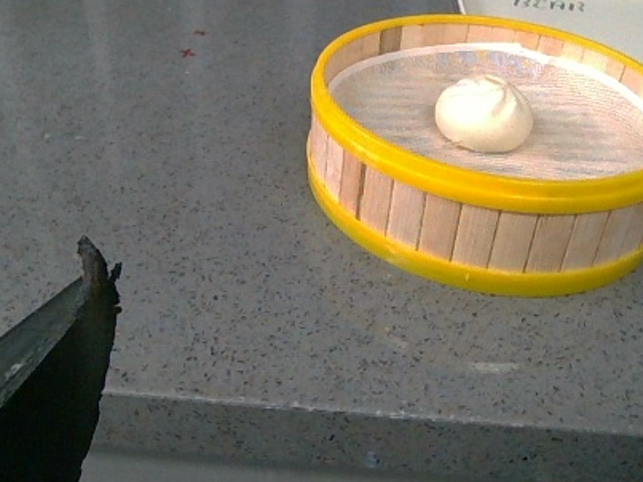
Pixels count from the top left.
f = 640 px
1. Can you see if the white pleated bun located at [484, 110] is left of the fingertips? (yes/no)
no
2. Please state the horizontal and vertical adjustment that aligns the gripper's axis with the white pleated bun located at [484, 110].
3.4 in to the right and 3.5 in down
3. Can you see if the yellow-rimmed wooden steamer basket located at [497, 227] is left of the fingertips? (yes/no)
no
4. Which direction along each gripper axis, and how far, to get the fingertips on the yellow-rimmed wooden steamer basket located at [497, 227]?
2.9 in to the right, 4.2 in down and 6.4 in forward
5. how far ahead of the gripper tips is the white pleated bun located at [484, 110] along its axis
around 9.9 in
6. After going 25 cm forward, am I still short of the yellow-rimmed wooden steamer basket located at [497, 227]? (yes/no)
no
